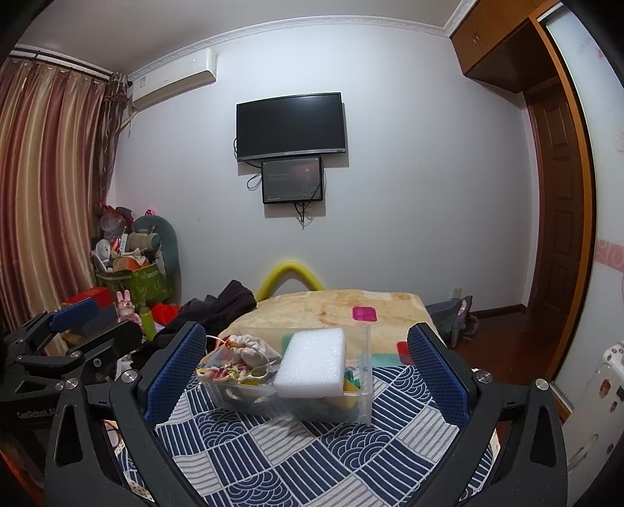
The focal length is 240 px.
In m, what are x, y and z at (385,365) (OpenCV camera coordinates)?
(0.209, 0.278, 0.565)

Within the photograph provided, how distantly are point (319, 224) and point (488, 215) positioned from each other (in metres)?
1.326

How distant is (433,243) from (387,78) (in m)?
1.255

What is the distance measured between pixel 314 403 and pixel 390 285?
150.0 cm

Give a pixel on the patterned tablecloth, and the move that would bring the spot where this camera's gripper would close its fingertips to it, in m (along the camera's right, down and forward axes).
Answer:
(312, 449), offset (0.008, 0.211, 0.113)

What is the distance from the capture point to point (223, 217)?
5.406 feet

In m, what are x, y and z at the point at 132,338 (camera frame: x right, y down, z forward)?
(-0.102, 0.047, 0.109)

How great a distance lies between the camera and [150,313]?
3.098 feet

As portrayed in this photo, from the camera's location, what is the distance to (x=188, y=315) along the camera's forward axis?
3.111 feet

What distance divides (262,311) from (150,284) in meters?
1.113

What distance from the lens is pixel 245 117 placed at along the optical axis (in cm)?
140.7

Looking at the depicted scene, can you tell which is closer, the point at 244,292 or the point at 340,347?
the point at 340,347

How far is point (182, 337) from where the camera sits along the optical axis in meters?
0.093

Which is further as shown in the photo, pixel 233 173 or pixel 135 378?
pixel 233 173

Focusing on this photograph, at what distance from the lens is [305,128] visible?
1.394 m

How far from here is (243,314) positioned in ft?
2.878

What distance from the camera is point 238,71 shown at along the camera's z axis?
1.385 m

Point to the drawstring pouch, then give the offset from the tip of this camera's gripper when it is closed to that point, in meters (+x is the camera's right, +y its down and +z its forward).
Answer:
[250, 349], offset (-0.079, 0.091, 0.189)

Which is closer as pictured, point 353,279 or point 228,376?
point 228,376
